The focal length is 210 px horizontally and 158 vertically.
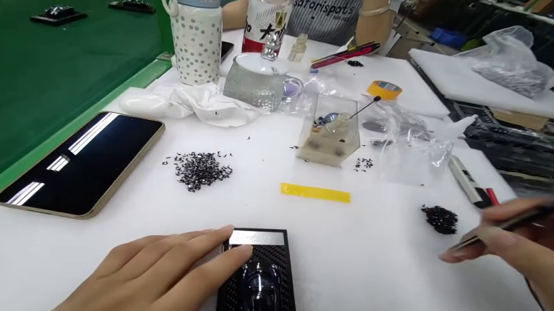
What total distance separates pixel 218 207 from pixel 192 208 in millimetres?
24

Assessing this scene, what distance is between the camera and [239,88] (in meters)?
0.350

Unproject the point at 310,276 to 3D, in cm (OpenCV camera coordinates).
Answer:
(3.0, 13.7, 16.3)

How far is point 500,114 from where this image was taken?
644 mm

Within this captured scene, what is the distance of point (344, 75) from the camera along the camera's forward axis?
1.833ft

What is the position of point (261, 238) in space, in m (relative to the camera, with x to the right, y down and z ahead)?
(-0.013, 0.097, 0.171)

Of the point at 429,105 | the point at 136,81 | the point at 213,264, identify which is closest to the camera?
the point at 213,264

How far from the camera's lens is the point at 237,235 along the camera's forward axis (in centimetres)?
17.0

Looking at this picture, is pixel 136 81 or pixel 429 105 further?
pixel 429 105

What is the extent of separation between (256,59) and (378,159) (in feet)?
0.820

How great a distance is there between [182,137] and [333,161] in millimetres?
193

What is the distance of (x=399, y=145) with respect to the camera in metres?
0.329

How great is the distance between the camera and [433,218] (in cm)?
25.1

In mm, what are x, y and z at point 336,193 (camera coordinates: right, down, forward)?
(67, 60, 246)

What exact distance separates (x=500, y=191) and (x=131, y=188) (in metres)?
0.473

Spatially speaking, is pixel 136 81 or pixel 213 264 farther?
pixel 136 81

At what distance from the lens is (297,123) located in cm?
34.5

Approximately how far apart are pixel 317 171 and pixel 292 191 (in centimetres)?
5.8

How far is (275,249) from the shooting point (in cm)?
15.9

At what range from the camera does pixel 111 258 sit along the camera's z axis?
0.370ft

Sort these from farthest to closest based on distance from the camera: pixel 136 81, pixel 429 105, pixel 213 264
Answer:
pixel 429 105 → pixel 136 81 → pixel 213 264

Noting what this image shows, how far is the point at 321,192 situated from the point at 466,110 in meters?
0.632
